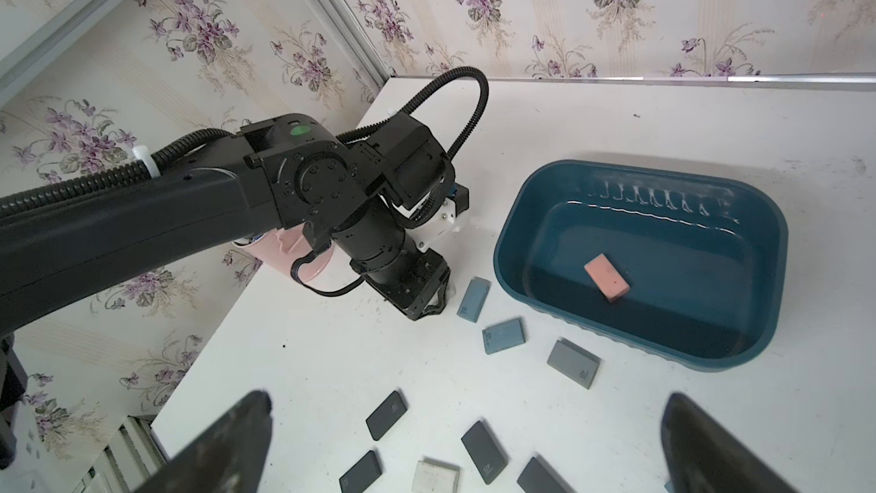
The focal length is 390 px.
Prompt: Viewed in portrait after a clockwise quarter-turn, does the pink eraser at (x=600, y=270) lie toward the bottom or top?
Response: bottom

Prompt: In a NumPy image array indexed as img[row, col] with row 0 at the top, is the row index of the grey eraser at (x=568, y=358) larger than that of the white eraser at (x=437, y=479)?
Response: no

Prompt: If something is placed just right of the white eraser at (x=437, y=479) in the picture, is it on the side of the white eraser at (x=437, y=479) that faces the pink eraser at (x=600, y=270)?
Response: yes

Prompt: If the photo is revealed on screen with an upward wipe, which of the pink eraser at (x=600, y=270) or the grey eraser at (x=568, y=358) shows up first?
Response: the grey eraser

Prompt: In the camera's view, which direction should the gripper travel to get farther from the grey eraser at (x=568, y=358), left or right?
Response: left

